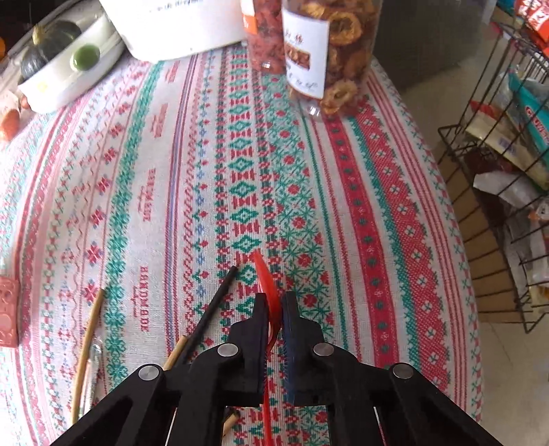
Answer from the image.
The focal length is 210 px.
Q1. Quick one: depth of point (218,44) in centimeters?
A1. 19.4cm.

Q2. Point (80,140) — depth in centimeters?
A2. 19.0cm.

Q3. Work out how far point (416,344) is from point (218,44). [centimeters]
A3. 29.1cm.

